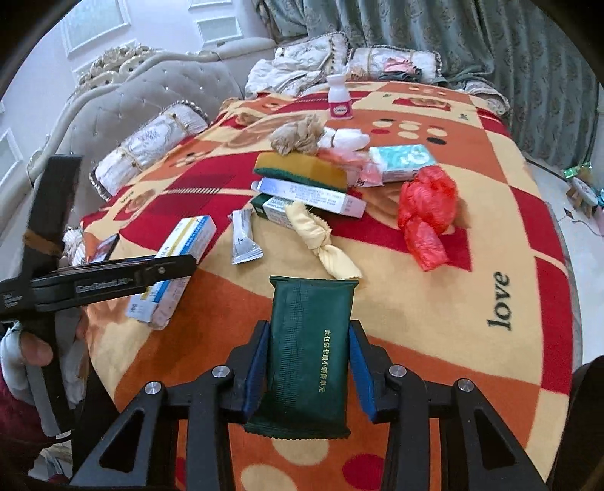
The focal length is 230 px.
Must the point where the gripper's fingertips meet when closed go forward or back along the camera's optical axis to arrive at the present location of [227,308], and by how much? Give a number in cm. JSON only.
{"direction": "forward", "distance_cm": 6.9}

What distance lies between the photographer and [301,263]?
0.695 feet

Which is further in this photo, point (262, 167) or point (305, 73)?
point (305, 73)

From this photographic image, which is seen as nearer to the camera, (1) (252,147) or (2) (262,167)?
(2) (262,167)

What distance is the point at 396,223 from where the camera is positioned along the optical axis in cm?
21.7

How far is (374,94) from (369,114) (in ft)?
0.851

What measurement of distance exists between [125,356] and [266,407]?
19.8 centimetres

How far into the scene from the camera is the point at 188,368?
168 millimetres

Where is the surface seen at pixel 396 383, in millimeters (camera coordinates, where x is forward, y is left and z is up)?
(71, -33, -41)

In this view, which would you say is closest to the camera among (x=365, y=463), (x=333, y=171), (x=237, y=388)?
(x=237, y=388)

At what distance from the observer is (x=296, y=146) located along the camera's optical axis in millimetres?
210

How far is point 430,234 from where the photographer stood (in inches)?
6.23

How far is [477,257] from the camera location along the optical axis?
0.172m

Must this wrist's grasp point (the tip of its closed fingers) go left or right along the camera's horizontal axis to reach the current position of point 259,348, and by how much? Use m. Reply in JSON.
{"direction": "left", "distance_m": 0.021}

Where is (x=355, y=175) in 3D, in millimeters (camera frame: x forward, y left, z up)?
(247, -59, 106)

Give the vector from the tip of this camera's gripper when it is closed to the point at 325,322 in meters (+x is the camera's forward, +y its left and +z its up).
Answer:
(-0.012, -0.010, 0.009)

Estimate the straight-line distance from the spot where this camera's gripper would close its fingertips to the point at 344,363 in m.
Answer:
0.031

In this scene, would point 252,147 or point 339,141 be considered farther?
point 252,147

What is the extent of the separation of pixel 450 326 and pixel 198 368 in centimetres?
20.2

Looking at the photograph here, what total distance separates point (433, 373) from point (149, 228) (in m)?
0.421

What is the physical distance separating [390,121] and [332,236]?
34.7cm

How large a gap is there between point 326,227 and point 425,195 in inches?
3.64

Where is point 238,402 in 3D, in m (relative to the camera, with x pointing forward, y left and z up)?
(0.067, 0.022, -0.045)

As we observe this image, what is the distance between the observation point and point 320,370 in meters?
0.106

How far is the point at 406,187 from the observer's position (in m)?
0.196

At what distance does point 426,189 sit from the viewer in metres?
0.173

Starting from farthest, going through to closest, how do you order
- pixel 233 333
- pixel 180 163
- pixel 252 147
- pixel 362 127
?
pixel 180 163
pixel 252 147
pixel 362 127
pixel 233 333
